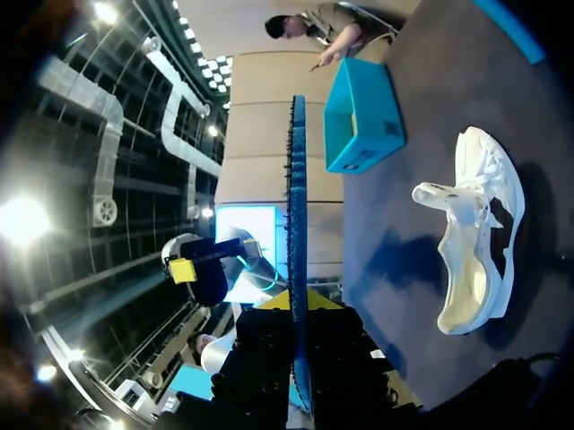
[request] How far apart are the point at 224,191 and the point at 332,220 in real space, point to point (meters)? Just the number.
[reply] 1.278
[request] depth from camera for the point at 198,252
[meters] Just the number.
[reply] 0.269
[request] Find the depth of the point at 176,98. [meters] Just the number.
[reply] 3.756
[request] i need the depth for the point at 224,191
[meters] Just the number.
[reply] 2.055
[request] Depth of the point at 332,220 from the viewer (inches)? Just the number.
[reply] 81.8
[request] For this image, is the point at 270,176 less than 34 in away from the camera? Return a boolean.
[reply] False
